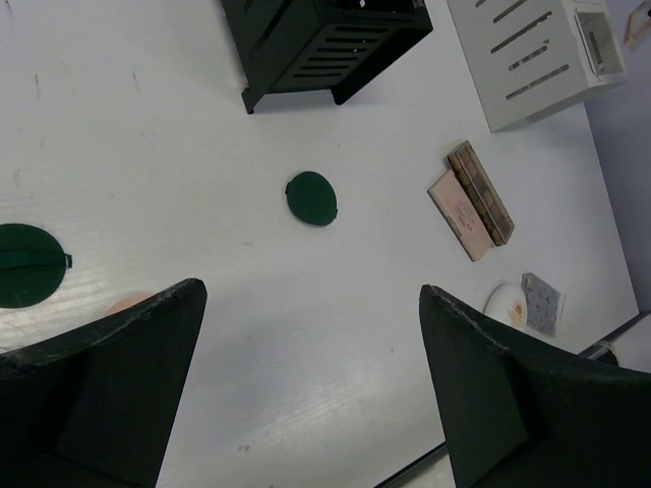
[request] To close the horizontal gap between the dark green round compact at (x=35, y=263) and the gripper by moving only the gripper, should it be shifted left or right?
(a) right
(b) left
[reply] b
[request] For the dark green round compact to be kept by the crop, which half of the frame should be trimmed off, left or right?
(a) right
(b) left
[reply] a
